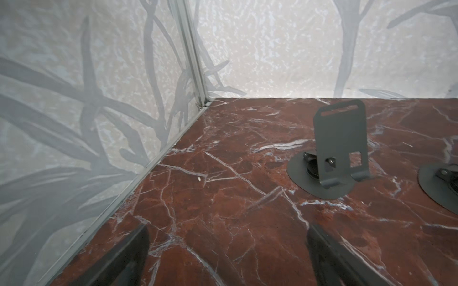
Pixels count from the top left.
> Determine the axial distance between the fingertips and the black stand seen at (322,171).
About 0.08m.
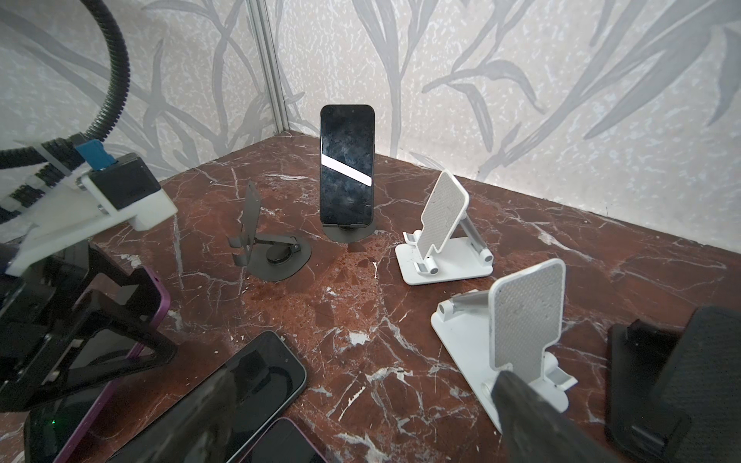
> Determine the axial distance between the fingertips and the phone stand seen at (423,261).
About 0.21m.
